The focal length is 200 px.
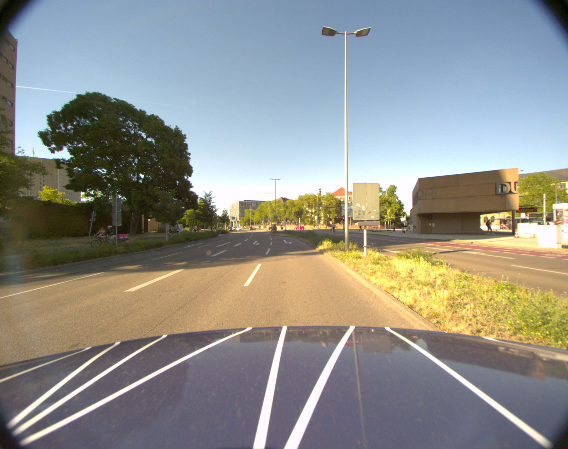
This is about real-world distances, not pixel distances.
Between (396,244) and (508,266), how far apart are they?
9251mm

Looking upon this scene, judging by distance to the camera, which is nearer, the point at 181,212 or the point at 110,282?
the point at 110,282

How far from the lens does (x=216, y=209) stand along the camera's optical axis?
30.9 meters

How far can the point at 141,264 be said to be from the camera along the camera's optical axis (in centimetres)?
1022

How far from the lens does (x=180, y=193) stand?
31401 mm

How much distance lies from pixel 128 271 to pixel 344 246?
1148cm

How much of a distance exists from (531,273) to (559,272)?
93cm

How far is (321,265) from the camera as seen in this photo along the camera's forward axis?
26.4 feet

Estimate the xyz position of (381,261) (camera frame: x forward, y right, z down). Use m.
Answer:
(8.05, 3.90, 1.41)

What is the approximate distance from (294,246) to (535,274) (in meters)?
11.6

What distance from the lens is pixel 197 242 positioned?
23.5 metres

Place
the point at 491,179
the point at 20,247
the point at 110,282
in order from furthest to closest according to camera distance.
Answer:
the point at 491,179 → the point at 20,247 → the point at 110,282

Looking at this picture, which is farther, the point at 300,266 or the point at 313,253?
the point at 313,253

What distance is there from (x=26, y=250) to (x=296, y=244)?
19026 millimetres

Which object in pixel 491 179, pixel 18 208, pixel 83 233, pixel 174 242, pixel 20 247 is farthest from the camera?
pixel 83 233

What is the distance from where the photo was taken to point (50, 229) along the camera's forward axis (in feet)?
87.2

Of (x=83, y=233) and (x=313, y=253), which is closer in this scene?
(x=313, y=253)

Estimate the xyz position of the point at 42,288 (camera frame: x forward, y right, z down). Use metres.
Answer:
(6.22, -7.57, 1.93)

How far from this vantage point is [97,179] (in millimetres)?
25952

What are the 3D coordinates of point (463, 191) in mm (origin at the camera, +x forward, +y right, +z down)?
(24346, 21737, -4238)

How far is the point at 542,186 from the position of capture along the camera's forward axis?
7168 centimetres

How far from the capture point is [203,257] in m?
11.8

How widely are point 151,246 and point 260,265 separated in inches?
460
